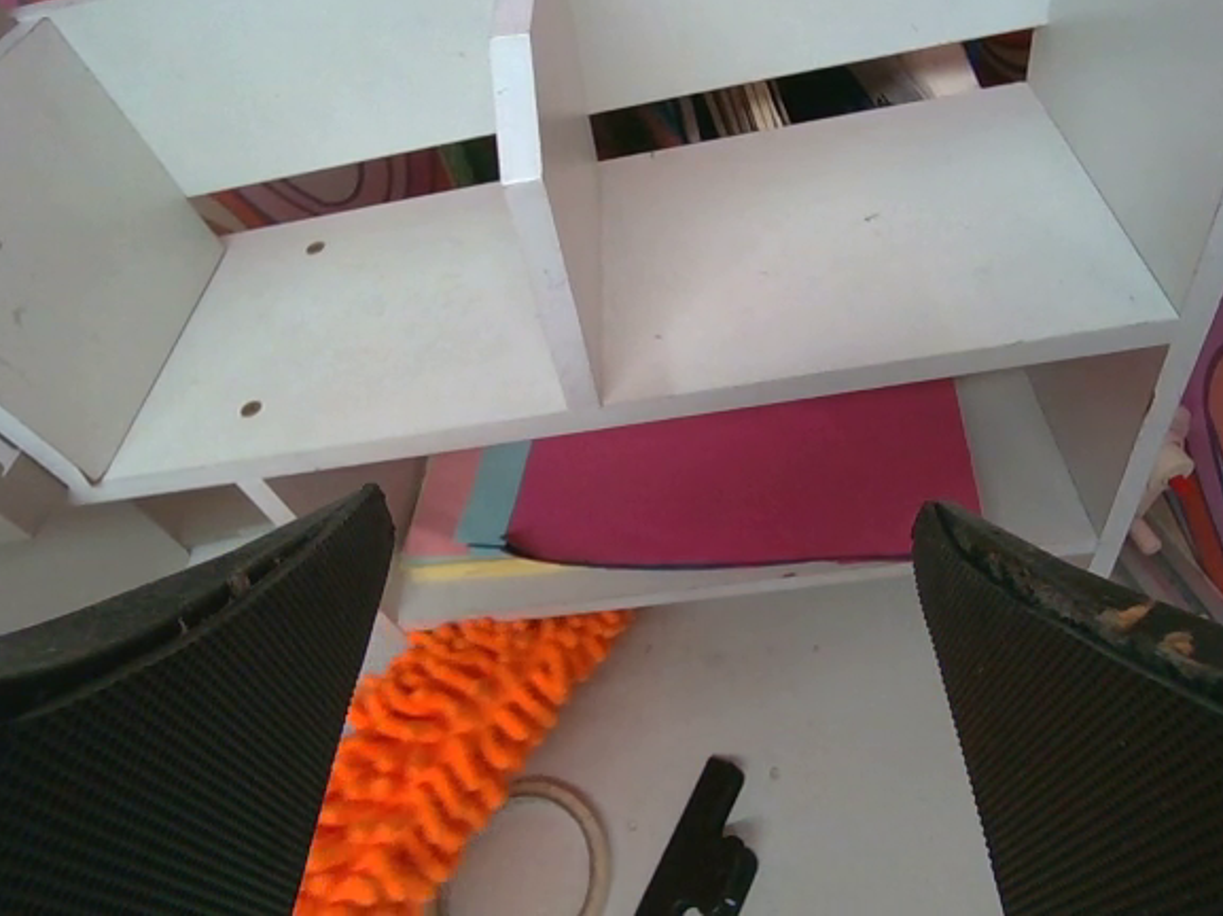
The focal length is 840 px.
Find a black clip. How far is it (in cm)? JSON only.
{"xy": [706, 872], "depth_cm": 39.6}
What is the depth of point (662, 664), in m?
0.480
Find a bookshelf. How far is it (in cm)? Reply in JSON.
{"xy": [1026, 242], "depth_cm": 28.5}
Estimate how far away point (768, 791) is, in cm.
42.4
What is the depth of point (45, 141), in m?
0.299
